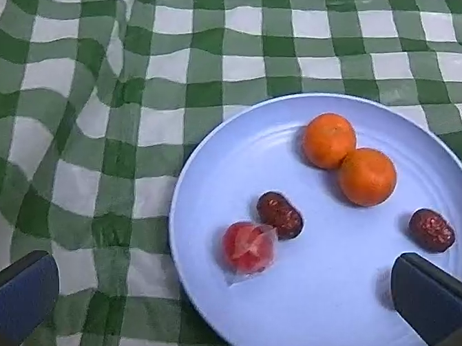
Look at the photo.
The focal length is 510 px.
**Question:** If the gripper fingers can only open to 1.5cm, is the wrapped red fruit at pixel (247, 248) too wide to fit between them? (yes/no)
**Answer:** yes

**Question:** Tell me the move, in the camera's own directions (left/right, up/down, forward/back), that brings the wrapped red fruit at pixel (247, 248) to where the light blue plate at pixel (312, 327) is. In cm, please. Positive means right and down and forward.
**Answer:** [3.8, 4.8, -0.3]

